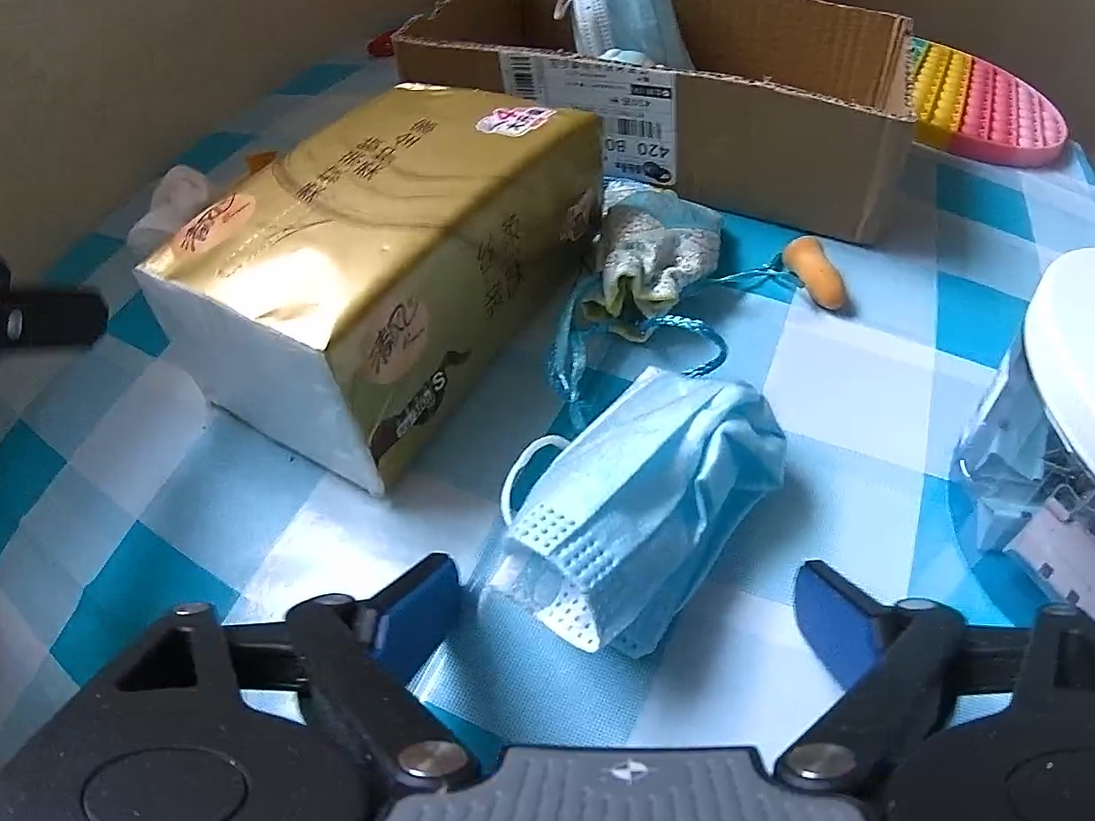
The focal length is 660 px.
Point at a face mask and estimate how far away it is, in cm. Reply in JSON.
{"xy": [630, 518], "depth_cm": 13.5}
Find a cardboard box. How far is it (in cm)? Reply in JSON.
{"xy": [786, 124], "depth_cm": 22.8}
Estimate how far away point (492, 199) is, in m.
0.173
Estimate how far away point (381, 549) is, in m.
0.168
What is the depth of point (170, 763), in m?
0.047
